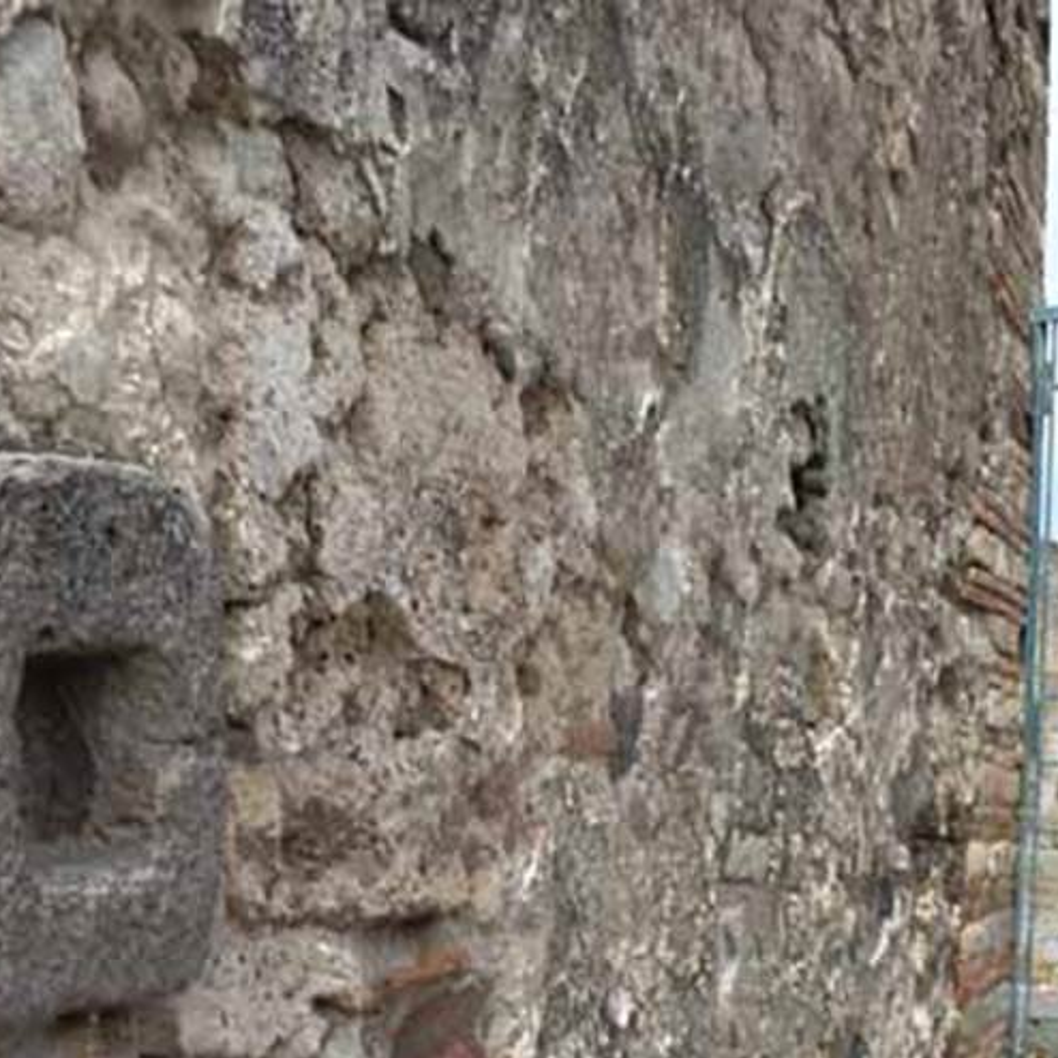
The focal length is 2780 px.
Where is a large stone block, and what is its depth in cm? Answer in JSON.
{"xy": [35, 742], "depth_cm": 186.6}
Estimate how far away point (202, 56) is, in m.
1.977
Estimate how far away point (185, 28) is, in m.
1.958
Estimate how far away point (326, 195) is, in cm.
212.3
